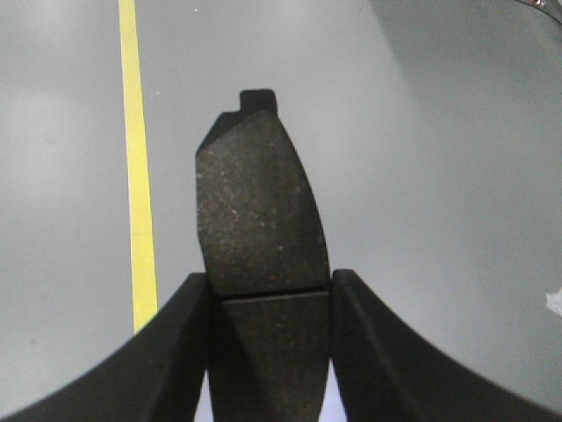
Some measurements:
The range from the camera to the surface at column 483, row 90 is 166 centimeters.
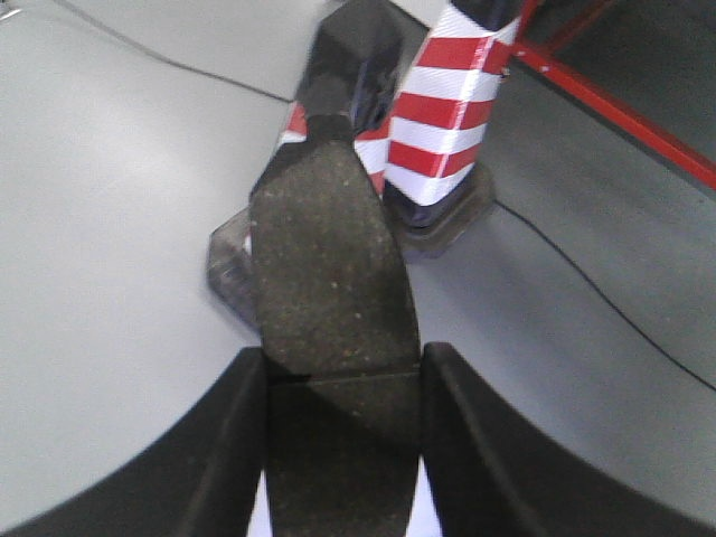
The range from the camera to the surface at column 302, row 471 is 13 centimeters.
